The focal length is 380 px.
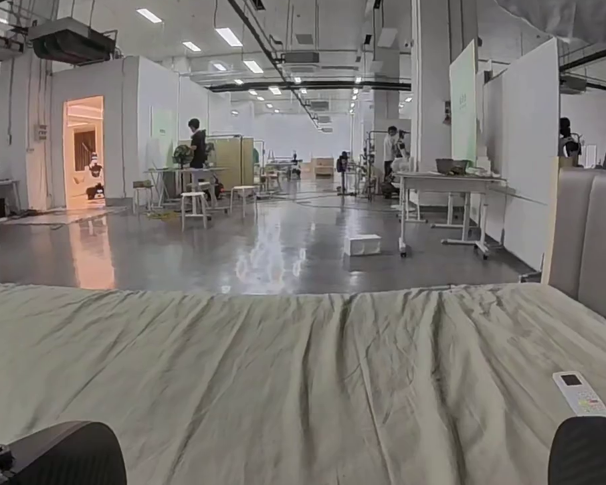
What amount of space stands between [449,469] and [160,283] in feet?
8.867

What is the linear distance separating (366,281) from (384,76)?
5680 millimetres

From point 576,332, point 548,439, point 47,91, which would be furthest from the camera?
point 47,91

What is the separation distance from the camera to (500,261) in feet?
9.865

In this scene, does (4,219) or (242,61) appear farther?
(242,61)

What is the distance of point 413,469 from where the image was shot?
1.264ft

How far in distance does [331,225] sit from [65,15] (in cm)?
647.3

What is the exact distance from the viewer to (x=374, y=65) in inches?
272.63

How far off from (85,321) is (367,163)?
6536mm

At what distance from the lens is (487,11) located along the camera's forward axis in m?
5.499

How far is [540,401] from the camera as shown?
1.540 ft

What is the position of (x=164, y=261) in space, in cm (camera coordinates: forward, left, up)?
(338.2, 128.0, -17.2)

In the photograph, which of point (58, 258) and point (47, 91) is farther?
point (47, 91)

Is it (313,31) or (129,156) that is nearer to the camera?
(129,156)

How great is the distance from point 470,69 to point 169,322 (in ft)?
12.809

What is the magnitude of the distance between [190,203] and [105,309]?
4586mm

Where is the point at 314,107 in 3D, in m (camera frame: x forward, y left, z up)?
(7.083, -0.199, 2.622)

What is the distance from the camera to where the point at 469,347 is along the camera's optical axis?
664 mm

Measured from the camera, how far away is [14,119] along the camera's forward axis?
18.846 feet

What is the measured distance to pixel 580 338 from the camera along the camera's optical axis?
62.6 cm

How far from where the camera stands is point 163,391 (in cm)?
55.9

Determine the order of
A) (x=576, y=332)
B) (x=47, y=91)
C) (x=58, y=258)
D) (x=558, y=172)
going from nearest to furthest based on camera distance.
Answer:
1. (x=576, y=332)
2. (x=558, y=172)
3. (x=58, y=258)
4. (x=47, y=91)

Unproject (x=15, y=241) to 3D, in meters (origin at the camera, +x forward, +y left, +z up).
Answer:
(4.305, 3.969, 0.008)
